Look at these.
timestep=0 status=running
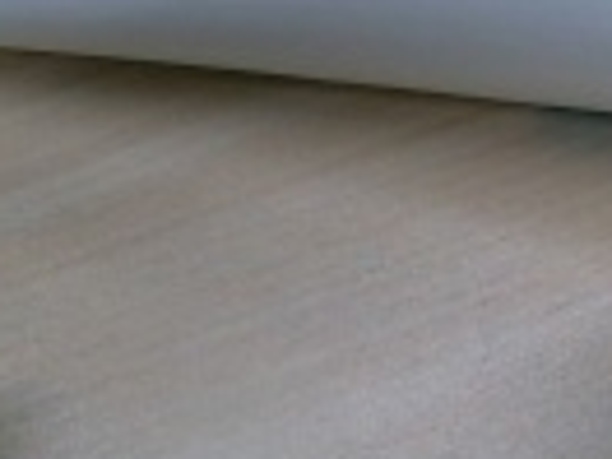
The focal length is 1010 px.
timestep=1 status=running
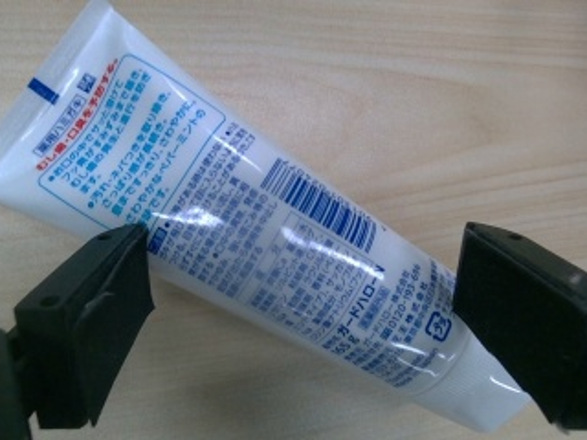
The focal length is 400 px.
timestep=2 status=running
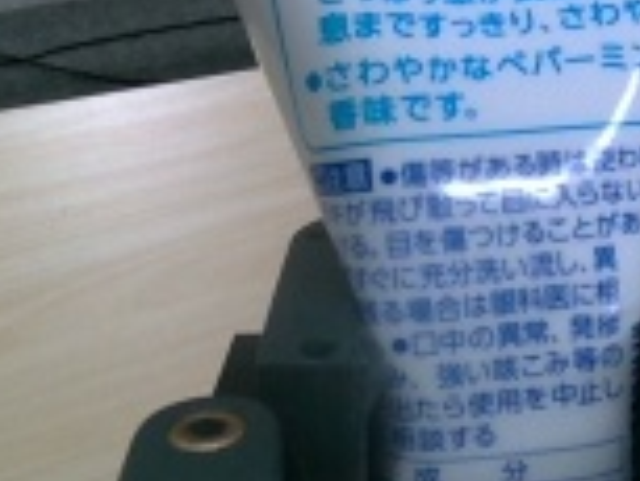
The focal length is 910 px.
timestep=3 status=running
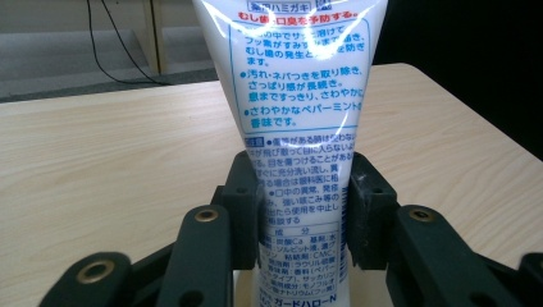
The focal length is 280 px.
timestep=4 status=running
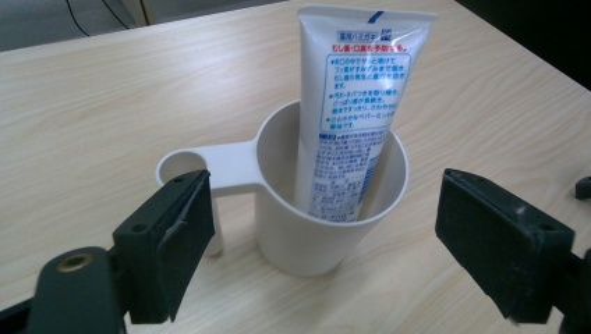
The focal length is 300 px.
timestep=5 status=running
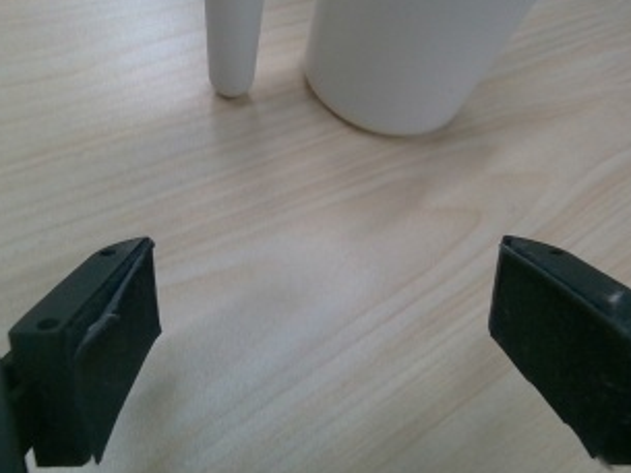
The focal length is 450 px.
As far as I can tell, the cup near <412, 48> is six inches from the camera.
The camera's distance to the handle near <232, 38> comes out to six inches.
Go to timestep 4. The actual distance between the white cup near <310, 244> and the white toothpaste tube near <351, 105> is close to three inches.
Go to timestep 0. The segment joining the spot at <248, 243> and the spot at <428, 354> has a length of one inch.
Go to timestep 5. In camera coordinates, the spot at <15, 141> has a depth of six inches.
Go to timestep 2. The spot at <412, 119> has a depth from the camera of three inches.
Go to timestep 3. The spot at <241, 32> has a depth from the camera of three inches.
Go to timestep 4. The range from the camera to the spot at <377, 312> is eight inches.
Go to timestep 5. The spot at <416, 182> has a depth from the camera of seven inches.
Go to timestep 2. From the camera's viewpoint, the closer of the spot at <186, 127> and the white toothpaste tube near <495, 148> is the white toothpaste tube near <495, 148>.
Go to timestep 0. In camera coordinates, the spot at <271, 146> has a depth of five inches.
